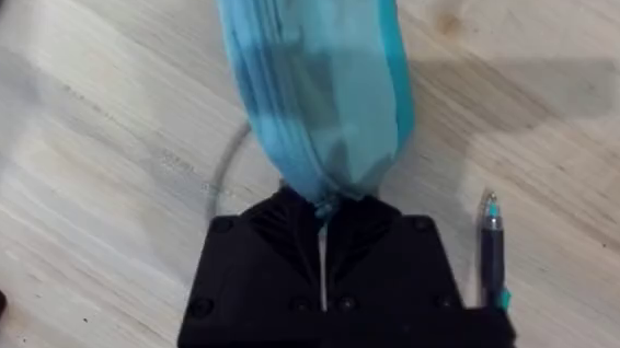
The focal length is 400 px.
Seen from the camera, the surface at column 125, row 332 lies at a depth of 11 in.
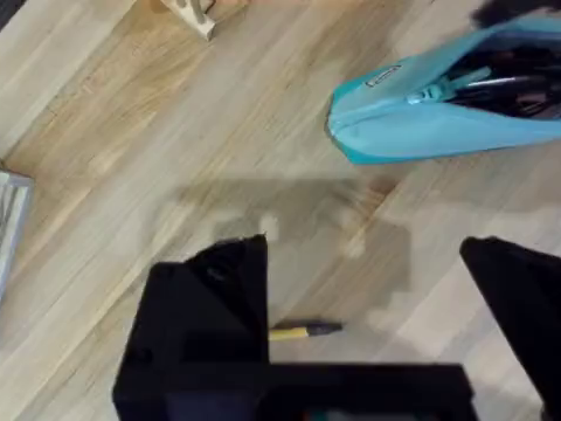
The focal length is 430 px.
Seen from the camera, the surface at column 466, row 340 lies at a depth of 16 in.
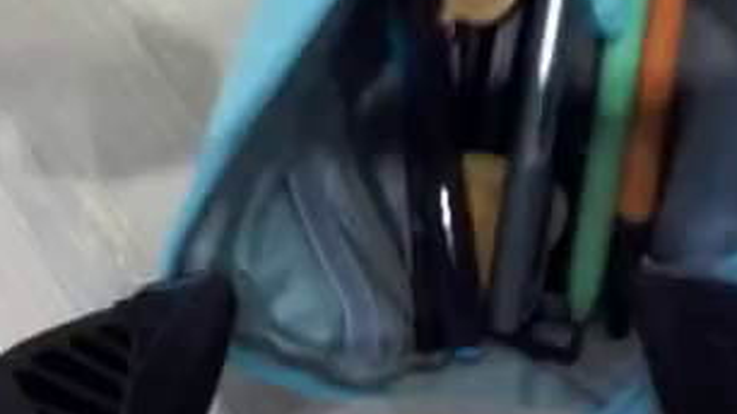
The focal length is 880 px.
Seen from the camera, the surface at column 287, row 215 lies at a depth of 9 in.
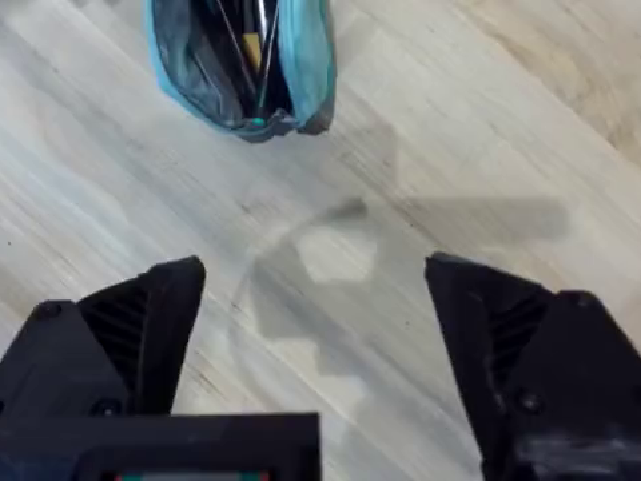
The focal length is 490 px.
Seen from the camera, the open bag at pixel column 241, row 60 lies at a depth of 13 in.
